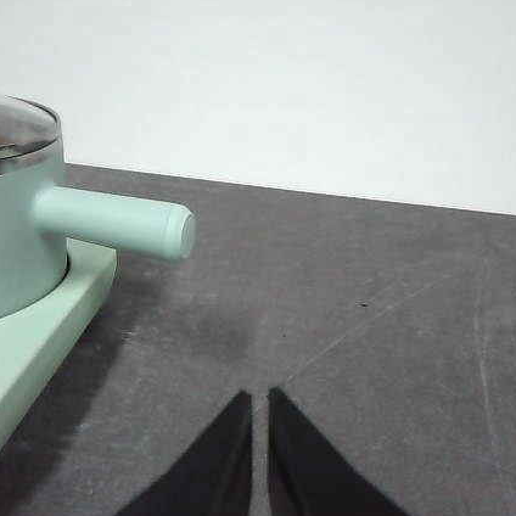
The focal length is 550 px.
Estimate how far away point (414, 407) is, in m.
0.357
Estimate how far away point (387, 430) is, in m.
0.336
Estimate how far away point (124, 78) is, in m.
0.698
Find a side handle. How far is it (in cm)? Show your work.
Position in the image: (146, 226)
Edge pixels: (36, 201), (195, 237)
Size in the image = √((195 - 36)² + (237 - 201)²) = 163 px
Real size ≈ 8.7 cm
Distance from the camera = focal length · real size / size in the image = 550 · 8.7 / 163 = 29.4 cm
